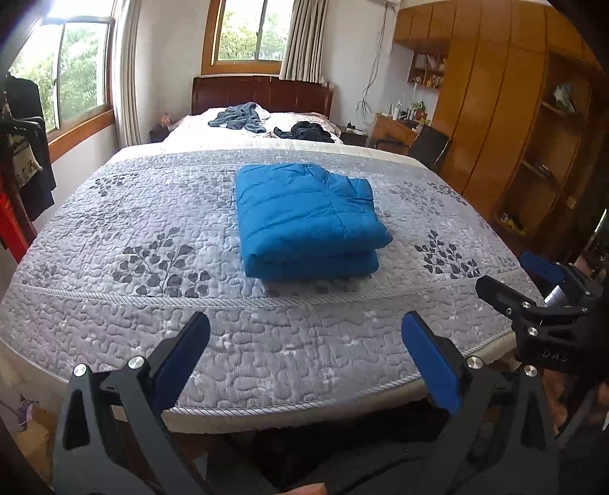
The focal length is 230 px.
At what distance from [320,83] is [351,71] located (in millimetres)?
495

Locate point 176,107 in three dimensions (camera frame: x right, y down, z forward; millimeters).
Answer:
(-1708, -1869, 2318)

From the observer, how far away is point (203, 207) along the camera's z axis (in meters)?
0.468

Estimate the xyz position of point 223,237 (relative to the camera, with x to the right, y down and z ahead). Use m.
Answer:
(-0.147, -0.022, 0.406)

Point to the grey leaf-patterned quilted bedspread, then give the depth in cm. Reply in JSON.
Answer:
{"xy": [152, 213], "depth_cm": 42.7}

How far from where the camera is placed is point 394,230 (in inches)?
20.08

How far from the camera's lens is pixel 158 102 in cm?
215.2

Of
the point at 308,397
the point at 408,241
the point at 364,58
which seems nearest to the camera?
the point at 308,397

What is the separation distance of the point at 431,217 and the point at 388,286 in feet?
1.115

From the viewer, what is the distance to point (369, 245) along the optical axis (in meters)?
0.342

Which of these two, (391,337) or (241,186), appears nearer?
(391,337)

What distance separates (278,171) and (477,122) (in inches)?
73.88

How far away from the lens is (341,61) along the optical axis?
2.289 m

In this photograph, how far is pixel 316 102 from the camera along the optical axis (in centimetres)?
258.4

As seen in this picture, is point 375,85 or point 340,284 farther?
point 375,85

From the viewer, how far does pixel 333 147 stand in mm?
933

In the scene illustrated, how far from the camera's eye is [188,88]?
86.74 inches

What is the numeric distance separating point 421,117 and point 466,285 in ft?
10.438
